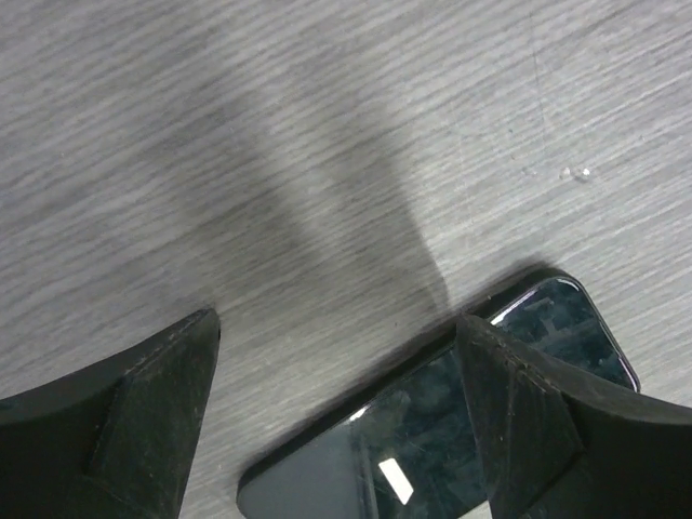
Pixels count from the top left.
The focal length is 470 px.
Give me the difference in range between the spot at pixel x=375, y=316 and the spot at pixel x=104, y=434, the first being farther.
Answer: 3.2 inches.
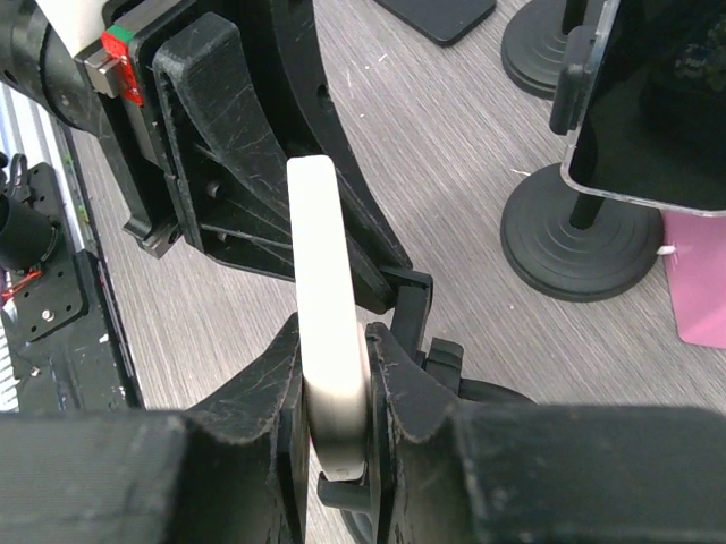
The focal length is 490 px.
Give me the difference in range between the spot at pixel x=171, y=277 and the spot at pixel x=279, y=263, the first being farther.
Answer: 9.9 inches.
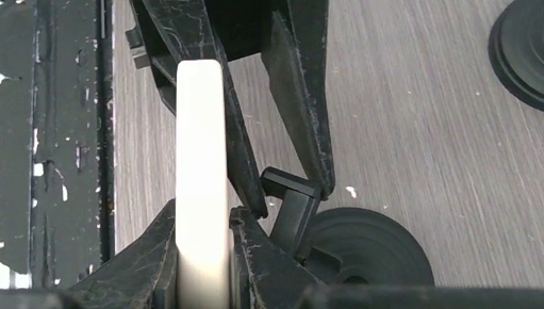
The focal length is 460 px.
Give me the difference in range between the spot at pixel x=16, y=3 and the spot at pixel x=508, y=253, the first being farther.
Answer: 2.9 inches.
